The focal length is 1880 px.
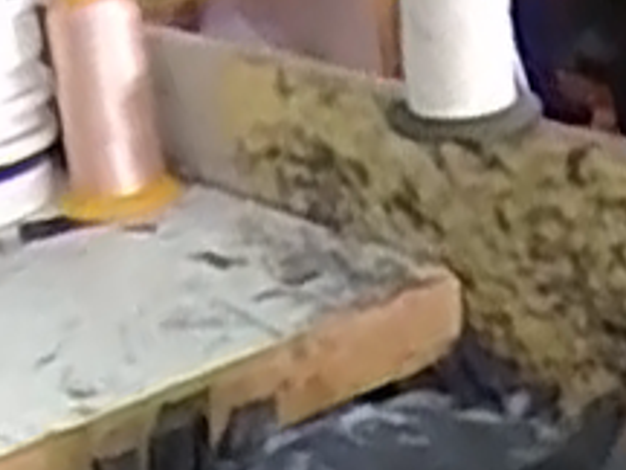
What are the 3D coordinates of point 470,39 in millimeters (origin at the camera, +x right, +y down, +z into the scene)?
(59, -73, 714)

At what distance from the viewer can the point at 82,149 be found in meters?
0.91

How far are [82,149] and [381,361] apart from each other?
0.21 m

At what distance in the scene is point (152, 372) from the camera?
2.423 feet

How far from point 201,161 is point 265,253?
108 mm

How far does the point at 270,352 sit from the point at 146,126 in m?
0.23

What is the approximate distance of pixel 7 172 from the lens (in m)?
0.94

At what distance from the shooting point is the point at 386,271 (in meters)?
0.81

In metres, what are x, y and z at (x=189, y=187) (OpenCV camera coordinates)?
(-0.062, -0.024, 0.949)

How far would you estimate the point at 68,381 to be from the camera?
2.421 ft

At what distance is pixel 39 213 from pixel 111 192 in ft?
0.12

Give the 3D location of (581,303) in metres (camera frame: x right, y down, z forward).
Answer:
(0.104, 0.027, 0.744)

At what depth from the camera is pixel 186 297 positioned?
32.25 inches

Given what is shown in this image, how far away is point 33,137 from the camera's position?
3.062 ft

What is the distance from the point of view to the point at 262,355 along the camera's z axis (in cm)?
74.1

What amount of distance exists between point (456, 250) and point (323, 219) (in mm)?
83

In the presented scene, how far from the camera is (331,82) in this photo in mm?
829
